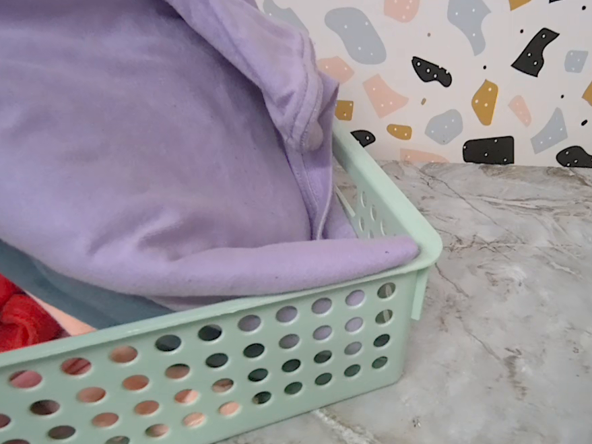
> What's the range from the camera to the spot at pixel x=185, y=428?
about 8.3 inches
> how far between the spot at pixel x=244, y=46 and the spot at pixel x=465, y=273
about 7.7 inches
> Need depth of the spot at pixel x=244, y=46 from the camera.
about 8.3 inches
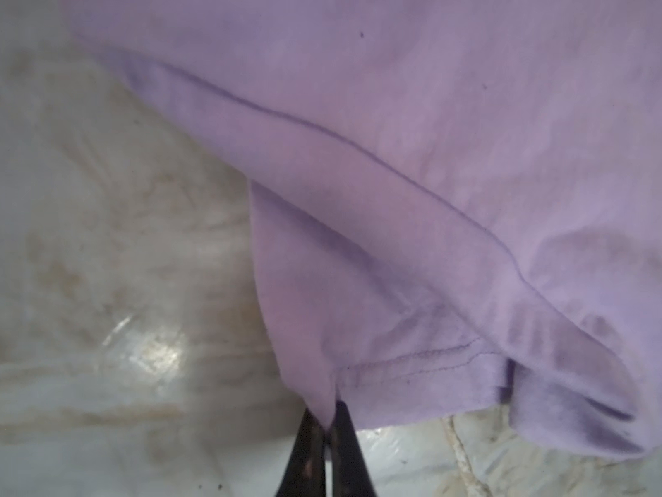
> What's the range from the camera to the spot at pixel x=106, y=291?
about 3.0 inches
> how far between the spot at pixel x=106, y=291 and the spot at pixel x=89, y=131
about 1.5 inches
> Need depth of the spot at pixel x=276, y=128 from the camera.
about 3.1 inches
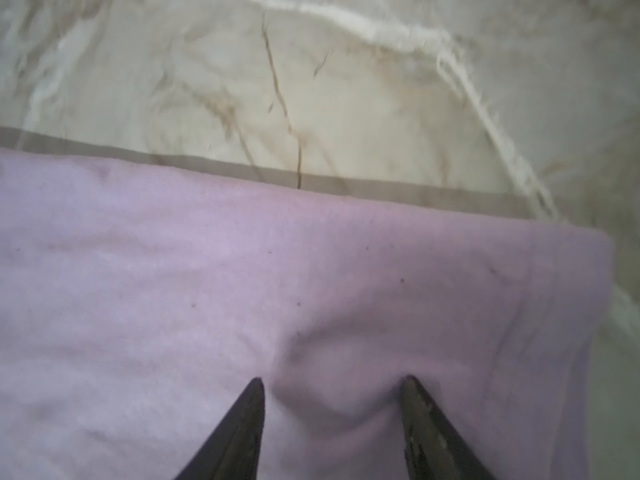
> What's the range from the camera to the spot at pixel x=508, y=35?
about 4.2 inches
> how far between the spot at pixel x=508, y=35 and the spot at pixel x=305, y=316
about 5.4 inches
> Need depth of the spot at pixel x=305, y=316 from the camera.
about 4.2 inches
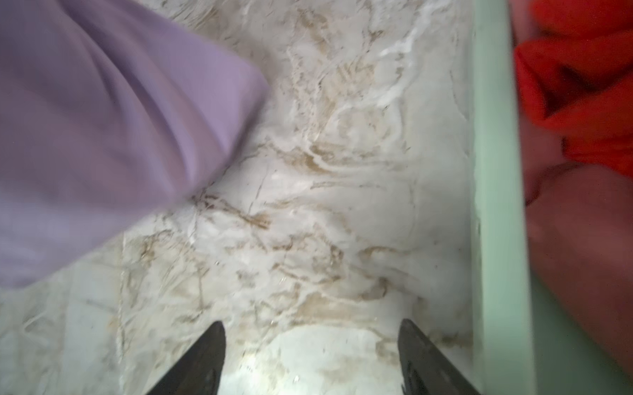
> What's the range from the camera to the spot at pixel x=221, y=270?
about 7.7 inches
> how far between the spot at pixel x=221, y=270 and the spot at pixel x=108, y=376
about 5.5 inches
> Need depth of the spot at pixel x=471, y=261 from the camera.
about 5.5 inches
